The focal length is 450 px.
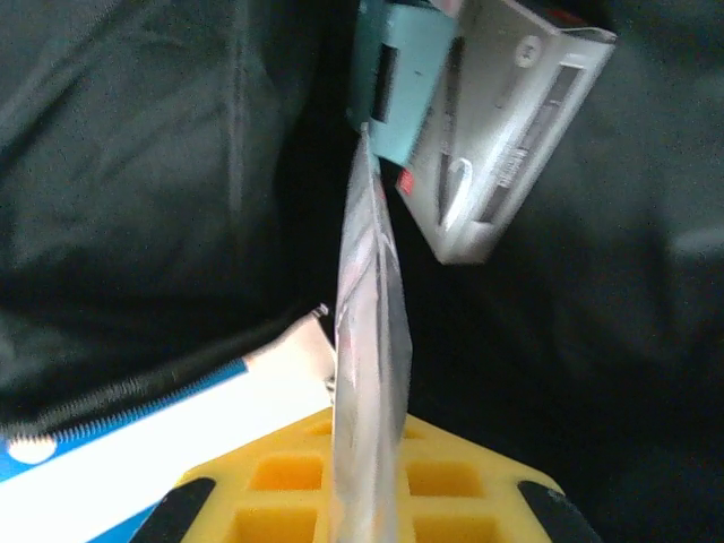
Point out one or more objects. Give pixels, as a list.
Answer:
- thin packet (370,318)

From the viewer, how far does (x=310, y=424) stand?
0.272 feet

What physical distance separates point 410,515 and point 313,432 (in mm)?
28

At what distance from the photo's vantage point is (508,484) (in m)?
0.063

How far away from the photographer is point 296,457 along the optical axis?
0.072 metres

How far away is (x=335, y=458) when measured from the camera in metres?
0.070

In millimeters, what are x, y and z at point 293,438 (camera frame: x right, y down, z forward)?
(-12, 29, 77)

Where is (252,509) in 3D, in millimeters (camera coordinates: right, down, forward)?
(-14, 32, 59)

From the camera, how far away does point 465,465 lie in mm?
70

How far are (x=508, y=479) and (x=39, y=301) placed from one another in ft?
0.568

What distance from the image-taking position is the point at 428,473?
72 millimetres

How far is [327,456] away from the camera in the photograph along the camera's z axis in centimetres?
7.1

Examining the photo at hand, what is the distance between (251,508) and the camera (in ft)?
0.193
